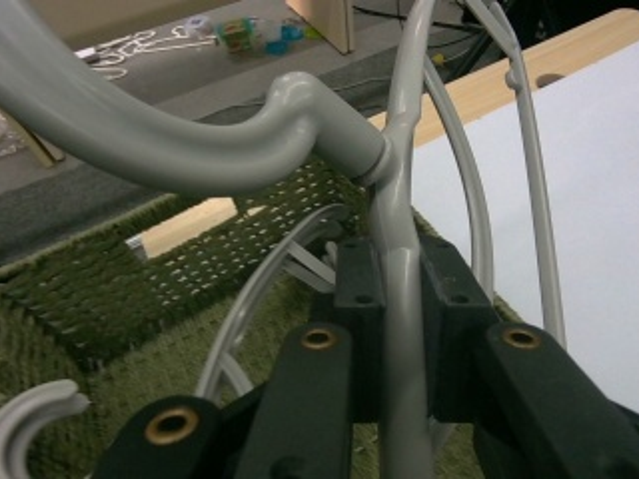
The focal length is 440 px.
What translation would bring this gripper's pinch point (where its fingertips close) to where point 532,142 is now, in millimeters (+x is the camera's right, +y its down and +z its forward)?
(96, -60, 113)

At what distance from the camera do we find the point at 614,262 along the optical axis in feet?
1.190

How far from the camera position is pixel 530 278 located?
36.4cm

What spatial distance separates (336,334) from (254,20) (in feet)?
7.085

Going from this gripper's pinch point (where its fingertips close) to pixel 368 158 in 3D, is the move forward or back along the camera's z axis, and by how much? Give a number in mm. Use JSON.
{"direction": "back", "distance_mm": 22}

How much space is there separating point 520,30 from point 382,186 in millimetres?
1650

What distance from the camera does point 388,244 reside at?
0.095 meters

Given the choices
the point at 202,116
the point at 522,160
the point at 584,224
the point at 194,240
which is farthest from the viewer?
the point at 202,116

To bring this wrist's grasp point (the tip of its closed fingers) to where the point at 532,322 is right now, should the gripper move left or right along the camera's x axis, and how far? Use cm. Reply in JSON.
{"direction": "right", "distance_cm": 15.5}

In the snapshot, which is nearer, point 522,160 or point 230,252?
point 230,252

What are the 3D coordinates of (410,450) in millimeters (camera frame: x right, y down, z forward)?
(17, 39, 79)

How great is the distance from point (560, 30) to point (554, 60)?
0.977 meters

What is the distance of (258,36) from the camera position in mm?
1890

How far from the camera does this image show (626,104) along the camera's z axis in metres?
0.482

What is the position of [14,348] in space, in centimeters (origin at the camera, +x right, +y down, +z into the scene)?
(-18.0, 6.5, 27.3)

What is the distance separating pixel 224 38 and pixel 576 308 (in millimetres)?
1870

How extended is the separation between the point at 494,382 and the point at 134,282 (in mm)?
325

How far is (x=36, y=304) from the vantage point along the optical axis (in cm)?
31.0

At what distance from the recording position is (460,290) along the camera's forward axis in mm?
80

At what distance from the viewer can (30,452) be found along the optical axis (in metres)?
0.243

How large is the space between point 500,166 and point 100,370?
41.9cm

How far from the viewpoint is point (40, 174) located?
5.030 ft

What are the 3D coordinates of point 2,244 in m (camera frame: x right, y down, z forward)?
(-0.922, 0.014, 1.345)

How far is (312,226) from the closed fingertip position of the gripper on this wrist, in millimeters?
252

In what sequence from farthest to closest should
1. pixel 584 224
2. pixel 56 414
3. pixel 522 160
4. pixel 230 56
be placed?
1. pixel 230 56
2. pixel 522 160
3. pixel 584 224
4. pixel 56 414

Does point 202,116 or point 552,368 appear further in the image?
point 202,116
